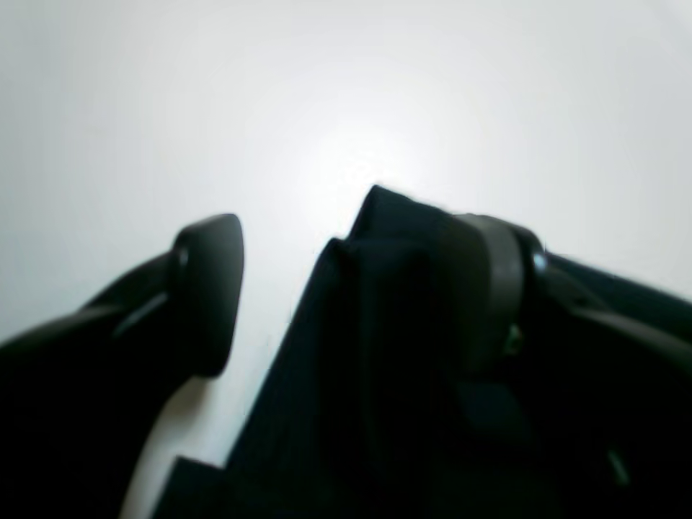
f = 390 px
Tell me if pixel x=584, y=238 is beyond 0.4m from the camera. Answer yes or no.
No
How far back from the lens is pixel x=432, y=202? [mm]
About 170mm
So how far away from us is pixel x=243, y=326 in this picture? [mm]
About 139mm
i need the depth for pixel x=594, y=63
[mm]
About 208mm
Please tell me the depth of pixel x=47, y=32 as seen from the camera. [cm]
About 16.0cm
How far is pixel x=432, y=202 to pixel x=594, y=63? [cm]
About 12.9cm
